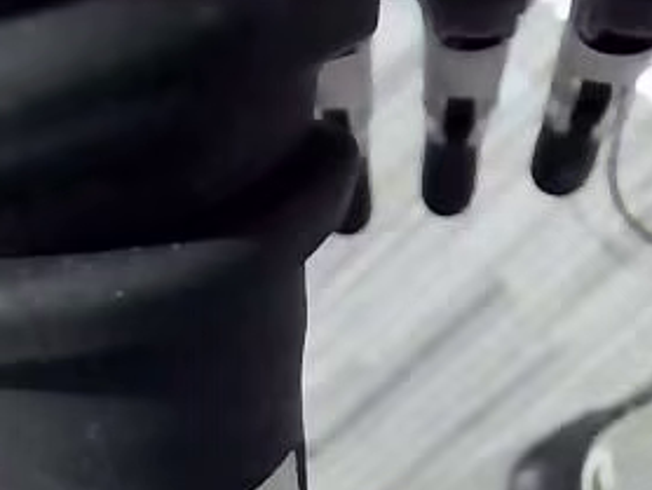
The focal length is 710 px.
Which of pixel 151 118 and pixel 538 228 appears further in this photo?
pixel 538 228

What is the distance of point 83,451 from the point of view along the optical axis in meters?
0.06

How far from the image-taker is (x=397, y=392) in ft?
1.97

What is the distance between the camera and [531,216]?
587 millimetres

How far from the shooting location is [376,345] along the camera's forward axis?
2.024ft

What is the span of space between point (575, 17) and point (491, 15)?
0.070 ft

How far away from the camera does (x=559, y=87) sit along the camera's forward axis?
0.16 m

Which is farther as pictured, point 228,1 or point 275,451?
point 275,451

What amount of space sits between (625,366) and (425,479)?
18.5 cm

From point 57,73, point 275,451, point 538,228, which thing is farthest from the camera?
point 538,228

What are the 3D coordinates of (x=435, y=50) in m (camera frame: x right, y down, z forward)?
(0.023, -0.040, 0.150)

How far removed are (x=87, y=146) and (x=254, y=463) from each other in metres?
0.04

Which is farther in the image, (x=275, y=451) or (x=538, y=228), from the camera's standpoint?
(x=538, y=228)

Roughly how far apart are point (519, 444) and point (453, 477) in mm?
61

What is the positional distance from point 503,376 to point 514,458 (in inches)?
2.60

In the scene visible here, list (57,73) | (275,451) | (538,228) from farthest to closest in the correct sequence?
1. (538,228)
2. (275,451)
3. (57,73)

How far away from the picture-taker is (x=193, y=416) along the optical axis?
0.06 meters

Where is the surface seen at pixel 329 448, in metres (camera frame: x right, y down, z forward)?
(0.003, 0.179, 0.614)

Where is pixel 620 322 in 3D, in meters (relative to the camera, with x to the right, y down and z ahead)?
(0.231, 0.061, 0.540)

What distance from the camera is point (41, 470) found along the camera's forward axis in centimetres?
6.5

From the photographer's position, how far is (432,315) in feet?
1.98

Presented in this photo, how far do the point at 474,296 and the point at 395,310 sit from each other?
7.1 cm

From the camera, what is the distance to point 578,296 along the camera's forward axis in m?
0.56
